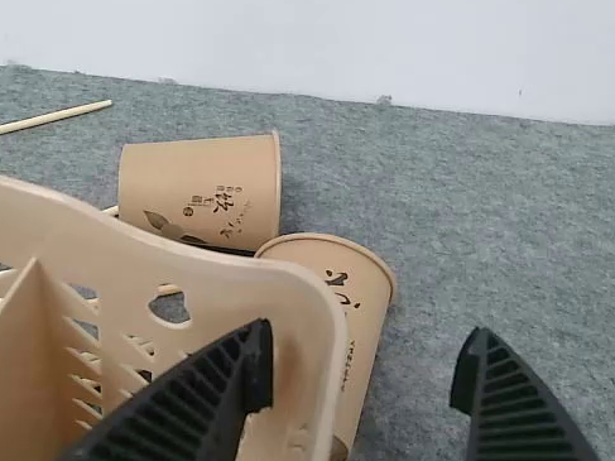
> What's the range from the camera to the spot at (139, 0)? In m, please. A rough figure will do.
The spot at (139, 0) sits about 0.48 metres away.
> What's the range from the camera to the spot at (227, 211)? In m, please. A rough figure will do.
The spot at (227, 211) sits about 0.33 metres away.
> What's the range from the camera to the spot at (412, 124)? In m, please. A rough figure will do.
The spot at (412, 124) sits about 0.49 metres away.
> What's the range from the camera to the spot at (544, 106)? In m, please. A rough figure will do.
The spot at (544, 106) sits about 0.58 metres away.
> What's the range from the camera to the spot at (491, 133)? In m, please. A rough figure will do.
The spot at (491, 133) sits about 0.50 metres away.
